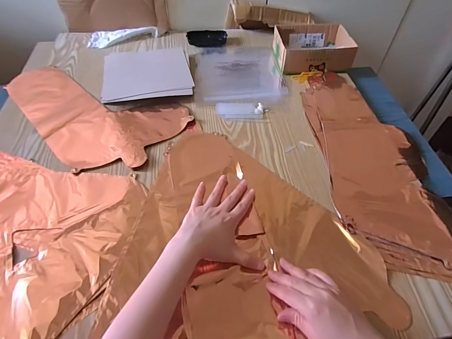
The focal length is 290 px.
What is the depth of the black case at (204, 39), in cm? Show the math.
Edge pixels: (187, 39), (227, 39)
Actual size ≈ 11.5 cm
Apparent size = 227 - 187 = 40 px
Distance = focal length · actual size / apparent size = 290 · 11.5 / 40 = 83.4 cm
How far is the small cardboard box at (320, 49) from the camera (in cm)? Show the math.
Edge pixels: (273, 51), (357, 46)
Actual size ≈ 21.8 cm
Apparent size = √((357 - 273)² + (51 - 46)²) = 84 px
Distance = focal length · actual size / apparent size = 290 · 21.8 / 84 = 75.3 cm
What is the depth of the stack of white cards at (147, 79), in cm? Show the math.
Edge pixels: (101, 91), (194, 82)
Actual size ≈ 21.9 cm
Apparent size = √((194 - 101)² + (91 - 82)²) = 93 px
Distance = focal length · actual size / apparent size = 290 · 21.9 / 93 = 68.3 cm
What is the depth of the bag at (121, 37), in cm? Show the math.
Edge pixels: (88, 41), (158, 34)
Actual size ≈ 19.4 cm
Apparent size = √((158 - 88)² + (41 - 34)²) = 70 px
Distance = focal length · actual size / apparent size = 290 · 19.4 / 70 = 80.4 cm
